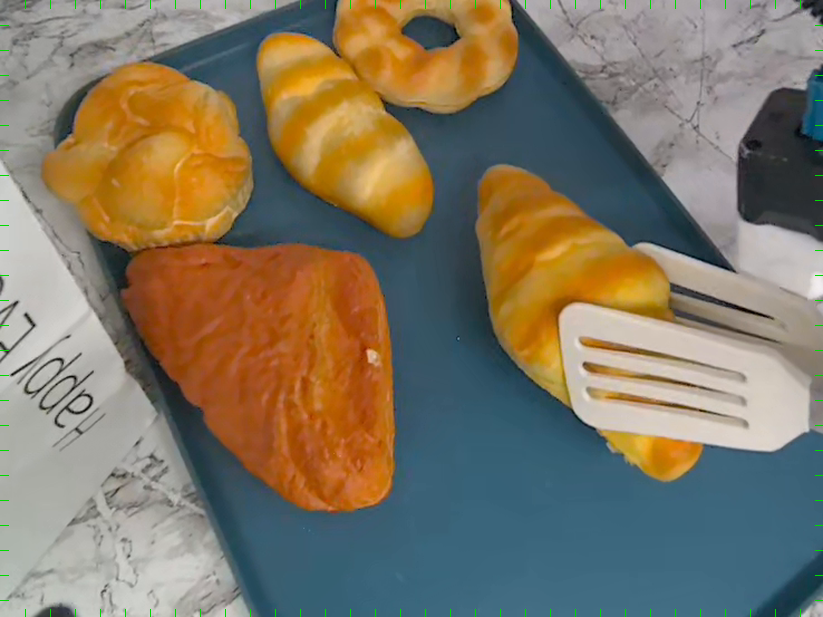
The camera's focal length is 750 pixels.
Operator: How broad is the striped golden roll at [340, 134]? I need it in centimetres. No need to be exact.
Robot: 6 centimetres or so.
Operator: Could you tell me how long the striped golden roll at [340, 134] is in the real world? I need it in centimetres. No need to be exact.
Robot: That's around 12 centimetres.
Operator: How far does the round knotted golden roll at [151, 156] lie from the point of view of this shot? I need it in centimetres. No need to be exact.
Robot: The round knotted golden roll at [151, 156] sits about 33 centimetres away.
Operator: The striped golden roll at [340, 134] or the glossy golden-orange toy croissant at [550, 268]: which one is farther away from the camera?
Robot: The striped golden roll lies farther out.
